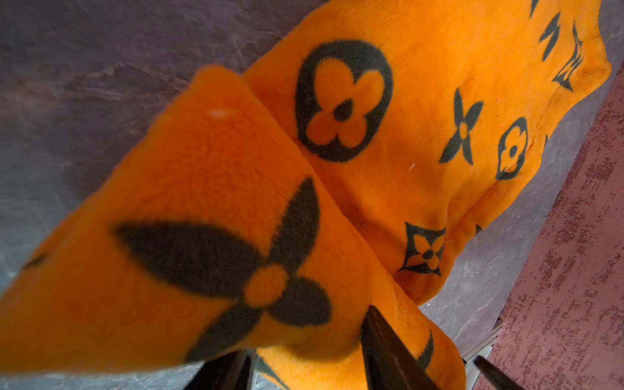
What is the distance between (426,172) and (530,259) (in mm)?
625

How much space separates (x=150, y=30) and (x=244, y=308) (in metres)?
0.099

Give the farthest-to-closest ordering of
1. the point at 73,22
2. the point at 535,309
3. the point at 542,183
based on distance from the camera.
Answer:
the point at 535,309 > the point at 542,183 > the point at 73,22

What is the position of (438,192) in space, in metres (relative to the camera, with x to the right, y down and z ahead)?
(0.094, 0.000, 0.160)

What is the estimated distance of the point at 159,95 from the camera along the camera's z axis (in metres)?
0.087

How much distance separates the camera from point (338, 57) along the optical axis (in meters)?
0.094

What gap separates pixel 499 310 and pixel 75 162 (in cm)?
73.4

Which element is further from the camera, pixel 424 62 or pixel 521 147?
pixel 521 147

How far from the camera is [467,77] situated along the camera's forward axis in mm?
131

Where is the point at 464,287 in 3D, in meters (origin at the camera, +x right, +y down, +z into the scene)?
(0.242, 0.138, 0.341)

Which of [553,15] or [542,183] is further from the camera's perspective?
[542,183]

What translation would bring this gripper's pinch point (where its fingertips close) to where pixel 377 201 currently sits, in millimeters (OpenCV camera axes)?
(44, -45, 47)

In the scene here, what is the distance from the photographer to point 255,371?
0.163 m

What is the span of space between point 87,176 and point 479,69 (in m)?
0.207

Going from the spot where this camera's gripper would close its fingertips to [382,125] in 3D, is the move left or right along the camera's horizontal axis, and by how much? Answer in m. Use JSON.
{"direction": "right", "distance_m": 0.040}

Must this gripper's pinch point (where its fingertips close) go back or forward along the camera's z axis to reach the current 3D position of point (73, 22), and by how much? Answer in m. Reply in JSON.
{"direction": "back", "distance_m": 0.024}

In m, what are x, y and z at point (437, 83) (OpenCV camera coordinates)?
(0.071, -0.057, 0.121)

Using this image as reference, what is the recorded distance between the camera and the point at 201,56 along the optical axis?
3.55 inches

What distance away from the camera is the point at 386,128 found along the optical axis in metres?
0.122

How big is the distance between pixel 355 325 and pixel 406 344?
0.056m

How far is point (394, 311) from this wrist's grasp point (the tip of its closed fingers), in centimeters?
4.8

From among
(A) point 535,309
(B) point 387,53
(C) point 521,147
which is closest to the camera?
(B) point 387,53

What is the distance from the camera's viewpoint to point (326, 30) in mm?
89

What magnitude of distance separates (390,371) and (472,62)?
0.501 feet

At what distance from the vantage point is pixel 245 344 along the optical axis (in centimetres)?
7.0

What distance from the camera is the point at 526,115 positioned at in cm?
19.2
